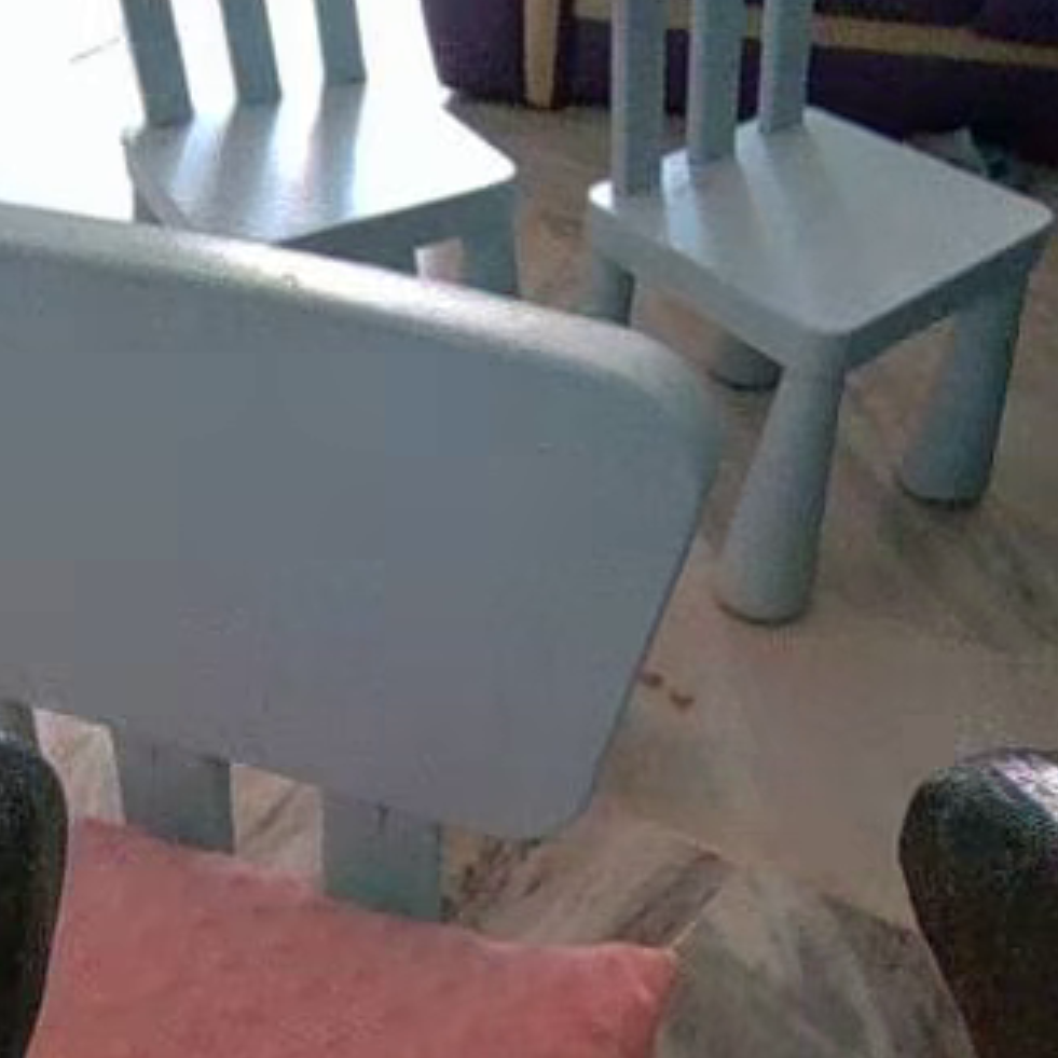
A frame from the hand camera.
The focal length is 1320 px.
Question: how wide is the chair leg @ x=768, y=551, more than 0.03 m?
Answer: yes

Question: Could you tell me how far apart the small pale stool @ x=820, y=237 and the chair leg @ x=768, y=551 really are (m)? Digits only.
Answer: 0.262

